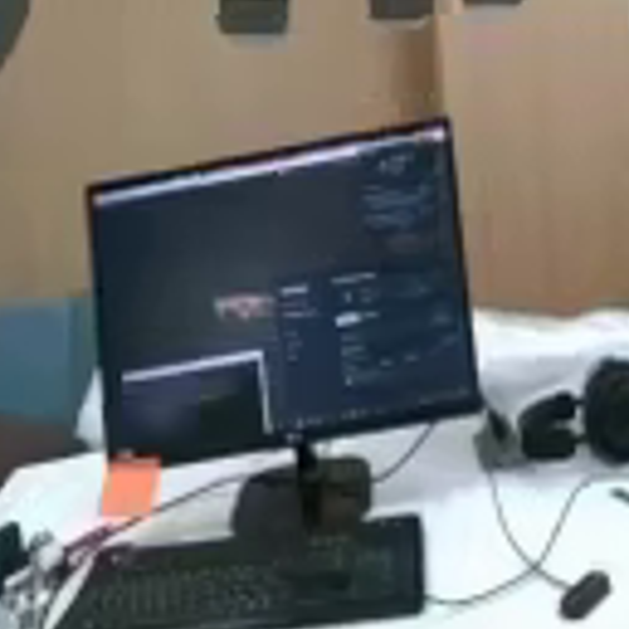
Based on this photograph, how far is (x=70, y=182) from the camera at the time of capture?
2.620m

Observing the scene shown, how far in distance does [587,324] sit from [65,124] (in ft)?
6.959

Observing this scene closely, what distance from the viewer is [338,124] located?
104.72 inches

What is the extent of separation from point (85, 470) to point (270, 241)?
0.555m

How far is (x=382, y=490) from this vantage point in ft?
3.330

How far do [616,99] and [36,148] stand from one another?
7.469ft

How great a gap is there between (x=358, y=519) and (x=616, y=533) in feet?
1.090

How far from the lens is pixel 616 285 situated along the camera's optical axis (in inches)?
104.41

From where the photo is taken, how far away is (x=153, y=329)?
996 mm

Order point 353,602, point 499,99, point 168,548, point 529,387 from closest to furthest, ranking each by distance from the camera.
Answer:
point 353,602, point 168,548, point 529,387, point 499,99

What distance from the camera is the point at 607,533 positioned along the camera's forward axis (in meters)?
0.815

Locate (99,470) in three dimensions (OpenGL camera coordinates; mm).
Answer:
(-389, -212, -1269)

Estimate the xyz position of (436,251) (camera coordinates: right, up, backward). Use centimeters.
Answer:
(17.7, 7.0, -95.9)

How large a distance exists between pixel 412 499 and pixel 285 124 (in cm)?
186.0

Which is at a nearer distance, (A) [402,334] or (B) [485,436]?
(A) [402,334]

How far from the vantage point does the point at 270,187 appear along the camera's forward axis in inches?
38.51

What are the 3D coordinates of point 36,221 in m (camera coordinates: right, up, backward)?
(-1.065, 0.273, -2.632)

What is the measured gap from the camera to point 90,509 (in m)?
1.135

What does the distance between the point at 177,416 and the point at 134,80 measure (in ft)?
6.046

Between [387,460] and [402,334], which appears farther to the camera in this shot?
[387,460]

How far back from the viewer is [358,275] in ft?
3.181

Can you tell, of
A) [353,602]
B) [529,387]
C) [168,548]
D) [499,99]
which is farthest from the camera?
[499,99]

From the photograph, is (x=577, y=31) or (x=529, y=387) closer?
(x=529, y=387)
